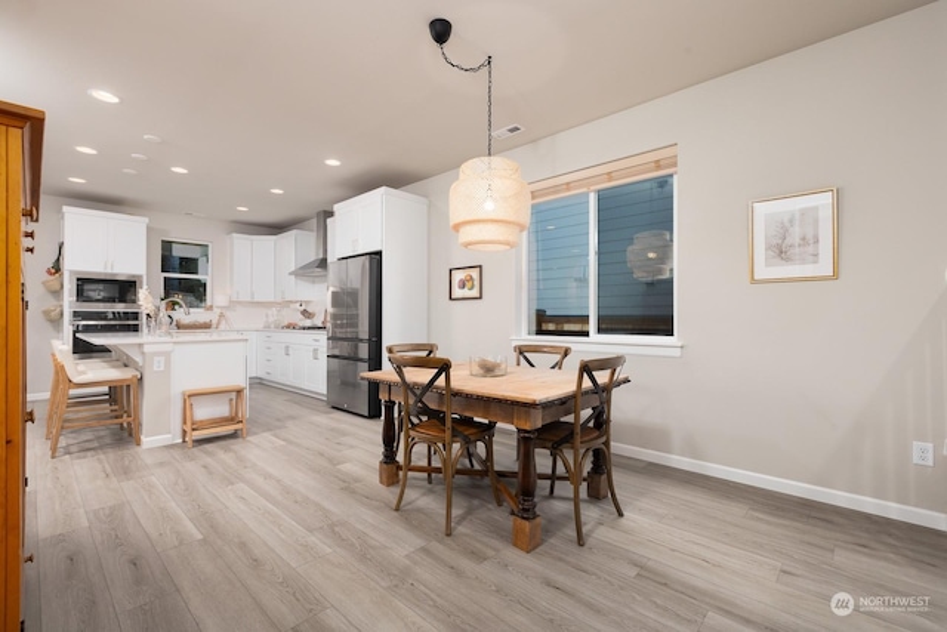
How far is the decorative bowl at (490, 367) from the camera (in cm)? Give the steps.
Endpoints: (469, 366), (507, 368)
Real span ≈ 23.0 cm
Span in pixels = √((507 − 469)² + (368 − 366)²) = 38 px
Focal length ≈ 430 px
Distance = focal length × real span / span in pixels = 430 × 23.0 / 38 = 260.3 cm
